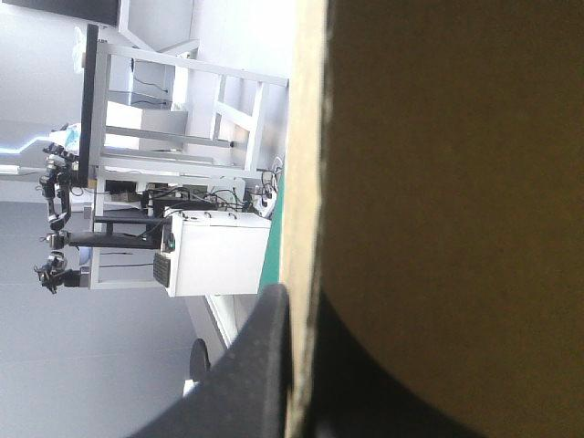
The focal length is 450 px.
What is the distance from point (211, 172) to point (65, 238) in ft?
2.982

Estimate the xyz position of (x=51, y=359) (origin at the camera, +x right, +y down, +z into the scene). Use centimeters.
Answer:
(-141.1, 96.9, 271.8)

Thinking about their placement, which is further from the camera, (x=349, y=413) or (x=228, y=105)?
(x=228, y=105)

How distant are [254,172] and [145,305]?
146.7 cm

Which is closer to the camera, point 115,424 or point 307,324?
point 307,324

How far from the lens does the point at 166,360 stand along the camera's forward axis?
116.62 inches

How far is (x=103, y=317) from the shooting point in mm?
3184

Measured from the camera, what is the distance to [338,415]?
63 millimetres

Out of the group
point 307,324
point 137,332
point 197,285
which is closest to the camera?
point 307,324

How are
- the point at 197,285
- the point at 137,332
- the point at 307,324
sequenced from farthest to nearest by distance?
the point at 137,332, the point at 197,285, the point at 307,324

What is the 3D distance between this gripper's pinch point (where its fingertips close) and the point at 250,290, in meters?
2.408

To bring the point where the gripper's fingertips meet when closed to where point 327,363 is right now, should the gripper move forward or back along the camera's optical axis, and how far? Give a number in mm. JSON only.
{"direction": "back", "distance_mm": 41}

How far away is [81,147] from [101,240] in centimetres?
51.3

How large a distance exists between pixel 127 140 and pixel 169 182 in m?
1.050

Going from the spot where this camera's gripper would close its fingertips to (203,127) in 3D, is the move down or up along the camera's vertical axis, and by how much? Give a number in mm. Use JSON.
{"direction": "up", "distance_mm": 601}

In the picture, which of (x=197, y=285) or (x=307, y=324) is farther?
(x=197, y=285)

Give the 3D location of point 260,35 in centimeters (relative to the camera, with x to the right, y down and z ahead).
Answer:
(-17.8, -103.1, 288.6)

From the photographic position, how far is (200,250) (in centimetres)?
231.8

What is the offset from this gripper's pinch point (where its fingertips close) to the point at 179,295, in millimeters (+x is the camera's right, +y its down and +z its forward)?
(-558, 472, 2190)

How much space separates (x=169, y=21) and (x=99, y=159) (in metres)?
1.964

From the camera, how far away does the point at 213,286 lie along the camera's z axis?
2.376 m

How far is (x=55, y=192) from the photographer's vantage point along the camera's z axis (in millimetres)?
2466

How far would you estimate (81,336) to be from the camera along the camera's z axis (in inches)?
116.50

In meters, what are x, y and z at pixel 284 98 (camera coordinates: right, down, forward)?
(-0.024, -0.568, 2.592)

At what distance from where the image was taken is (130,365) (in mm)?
2841

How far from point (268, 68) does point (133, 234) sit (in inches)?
49.64

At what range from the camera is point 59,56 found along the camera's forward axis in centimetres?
383.7
